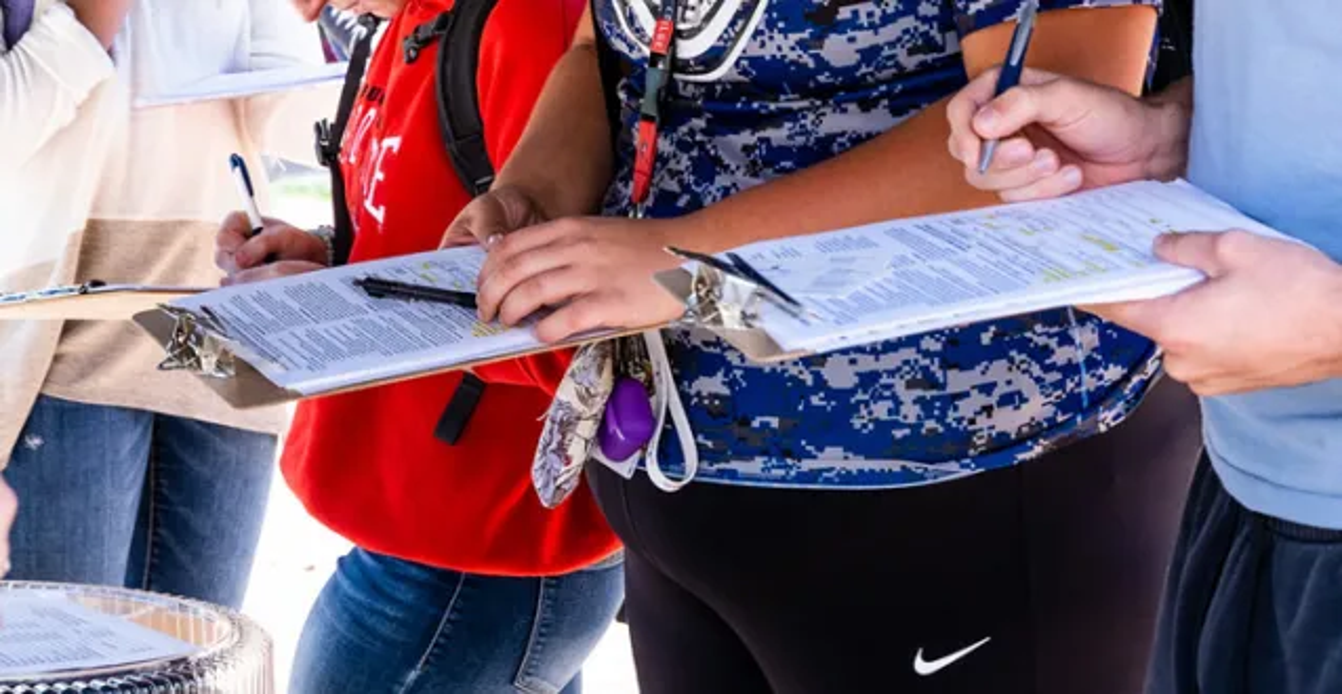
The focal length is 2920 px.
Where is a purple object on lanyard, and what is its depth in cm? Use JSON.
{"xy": [625, 421], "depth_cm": 183.0}
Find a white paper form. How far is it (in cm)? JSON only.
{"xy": [989, 261], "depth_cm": 145.3}
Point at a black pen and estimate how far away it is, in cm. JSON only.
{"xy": [413, 293], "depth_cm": 173.9}
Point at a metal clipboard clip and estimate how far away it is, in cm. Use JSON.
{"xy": [733, 293], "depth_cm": 144.1}
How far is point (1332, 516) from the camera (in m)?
1.471
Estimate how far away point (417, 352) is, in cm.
161.9
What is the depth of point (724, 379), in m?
1.798
